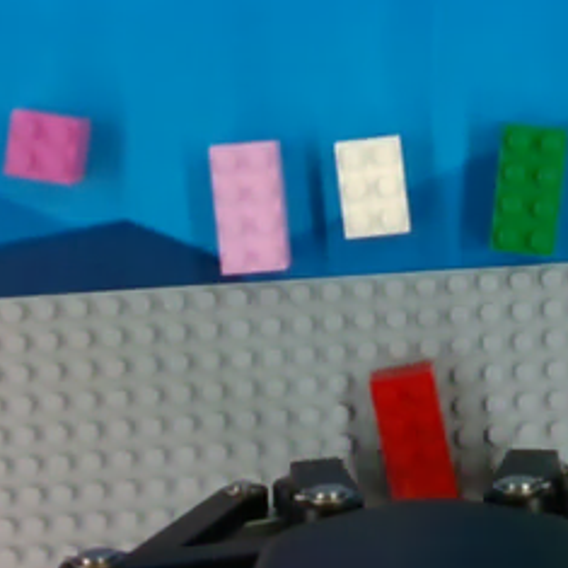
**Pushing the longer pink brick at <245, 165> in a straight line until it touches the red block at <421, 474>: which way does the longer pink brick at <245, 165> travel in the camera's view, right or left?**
right

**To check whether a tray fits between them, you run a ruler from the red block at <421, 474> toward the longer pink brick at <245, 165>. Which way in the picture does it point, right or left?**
left

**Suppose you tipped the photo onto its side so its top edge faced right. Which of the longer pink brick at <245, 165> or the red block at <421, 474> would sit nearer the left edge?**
the red block

